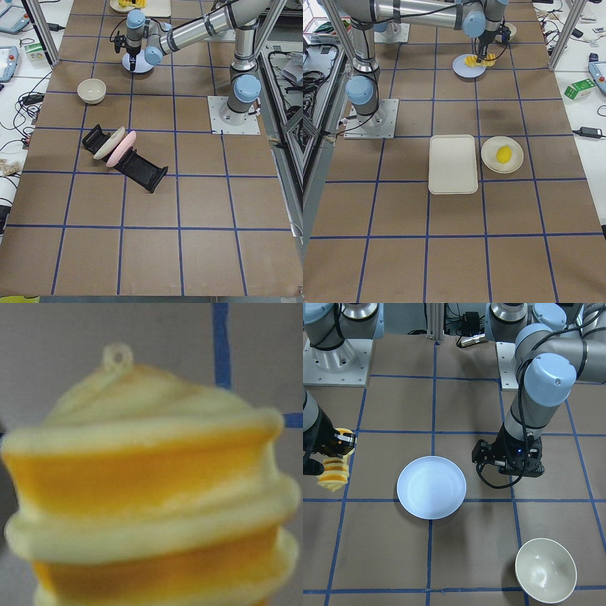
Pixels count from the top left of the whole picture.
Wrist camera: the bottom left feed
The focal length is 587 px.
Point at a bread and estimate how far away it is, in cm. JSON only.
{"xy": [152, 547], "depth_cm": 9.9}
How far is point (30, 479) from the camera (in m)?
0.104
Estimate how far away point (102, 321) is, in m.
0.353
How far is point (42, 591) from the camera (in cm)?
11.5
